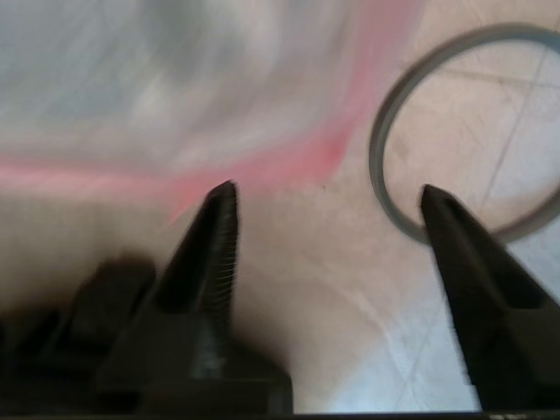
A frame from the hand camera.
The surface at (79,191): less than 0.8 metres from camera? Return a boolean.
true
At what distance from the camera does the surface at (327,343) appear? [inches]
22.5 inches
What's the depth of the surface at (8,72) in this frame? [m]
0.386 metres
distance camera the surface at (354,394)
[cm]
63.1 centimetres
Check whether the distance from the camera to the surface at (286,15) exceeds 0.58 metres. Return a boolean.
false
